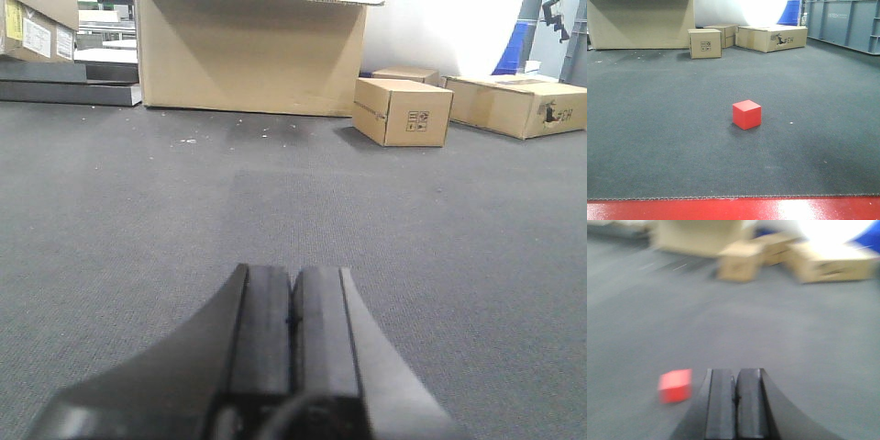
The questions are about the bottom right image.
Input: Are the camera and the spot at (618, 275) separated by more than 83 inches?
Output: no
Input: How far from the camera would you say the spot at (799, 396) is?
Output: ~15.7 inches
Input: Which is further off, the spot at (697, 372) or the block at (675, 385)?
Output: the spot at (697, 372)
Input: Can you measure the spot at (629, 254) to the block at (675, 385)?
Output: ~35.7 inches
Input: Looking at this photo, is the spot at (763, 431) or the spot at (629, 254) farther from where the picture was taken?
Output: the spot at (629, 254)
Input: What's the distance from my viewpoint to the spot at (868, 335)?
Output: ~22.1 inches
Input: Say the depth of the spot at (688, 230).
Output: ~39.2 inches
